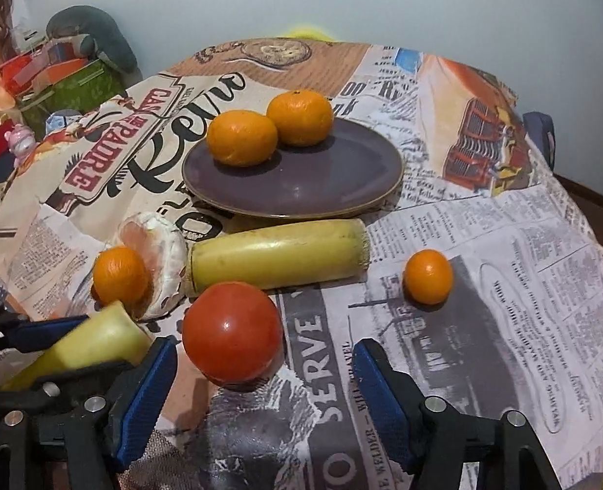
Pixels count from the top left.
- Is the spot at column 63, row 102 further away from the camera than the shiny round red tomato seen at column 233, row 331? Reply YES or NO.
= YES
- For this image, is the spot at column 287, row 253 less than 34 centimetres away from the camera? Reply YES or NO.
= YES
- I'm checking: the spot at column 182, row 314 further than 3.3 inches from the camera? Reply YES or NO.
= YES
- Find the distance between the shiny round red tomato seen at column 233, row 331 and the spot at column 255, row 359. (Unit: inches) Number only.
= 0.6
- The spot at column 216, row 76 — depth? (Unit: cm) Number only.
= 42.5
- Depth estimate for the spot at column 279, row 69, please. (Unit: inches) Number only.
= 17.8
